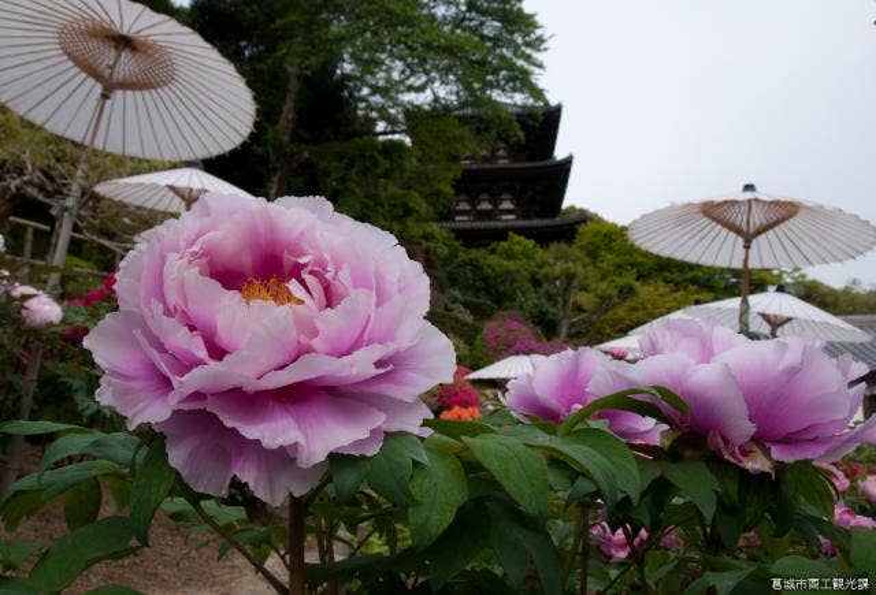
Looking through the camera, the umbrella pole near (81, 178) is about 431 centimetres away.
